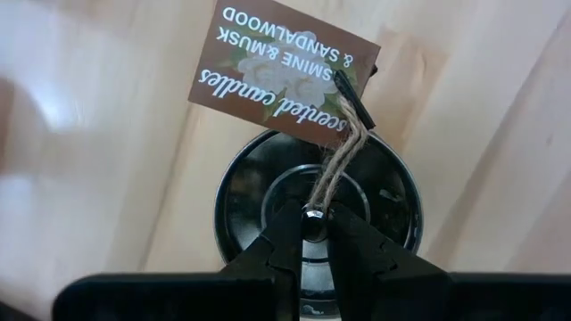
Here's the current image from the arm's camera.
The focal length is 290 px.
**Of pixel [437, 25] and pixel [63, 39], which one is farther from the camera? Format: JSON**
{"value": "pixel [63, 39]"}

**Report the point-to-point distance between pixel [437, 25] and pixel [459, 209]. Use millimeters. Format: JSON**
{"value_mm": 121}

**Range to pixel [459, 209]? Use millimeters. Format: JSON**
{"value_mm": 195}

